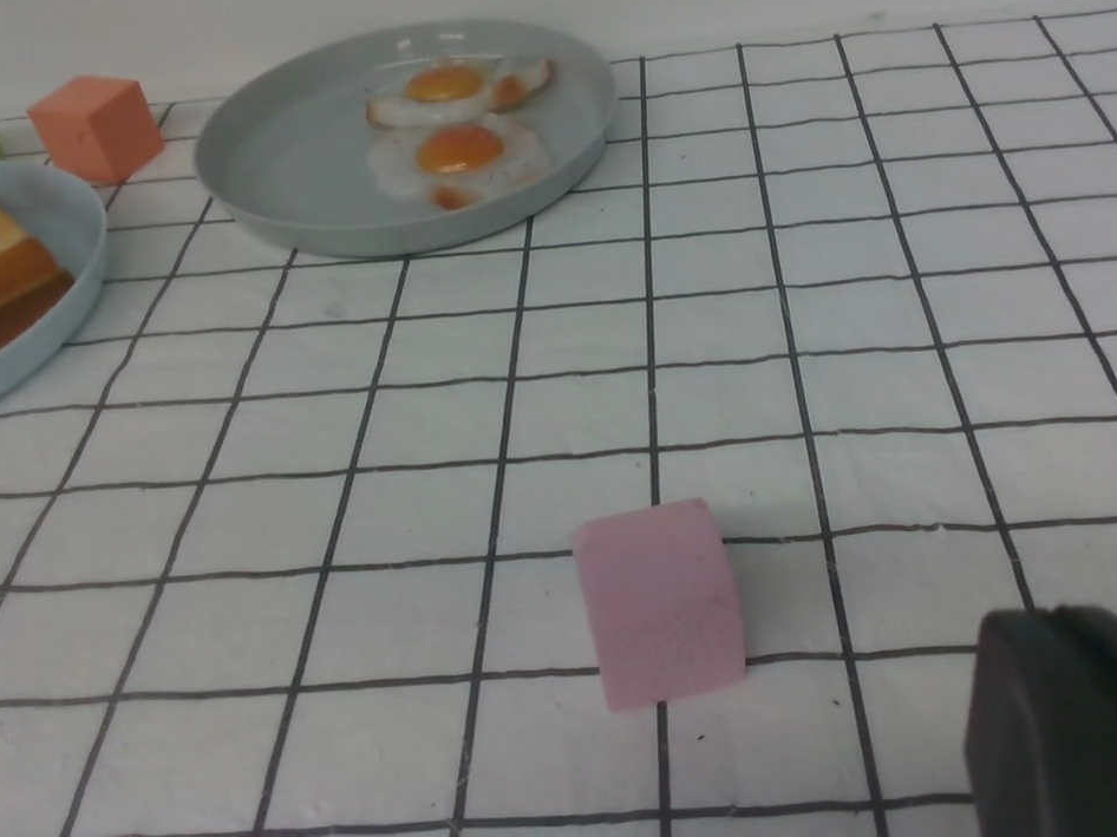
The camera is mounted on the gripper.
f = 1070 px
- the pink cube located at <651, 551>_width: 0.035 m
